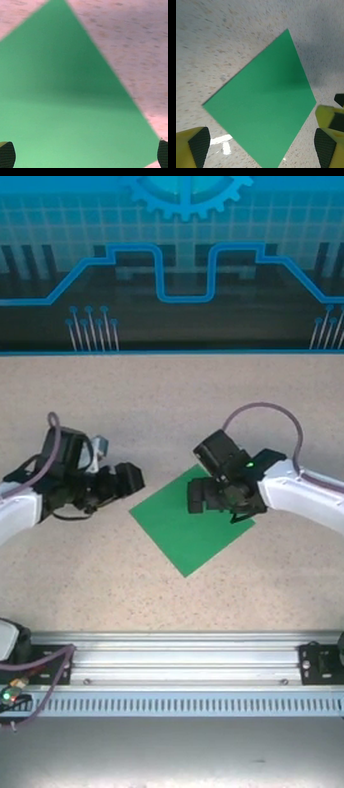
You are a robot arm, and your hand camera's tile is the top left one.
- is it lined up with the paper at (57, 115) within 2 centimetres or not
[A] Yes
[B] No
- [B] No
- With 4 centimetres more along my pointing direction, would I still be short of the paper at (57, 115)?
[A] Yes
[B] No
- [A] Yes
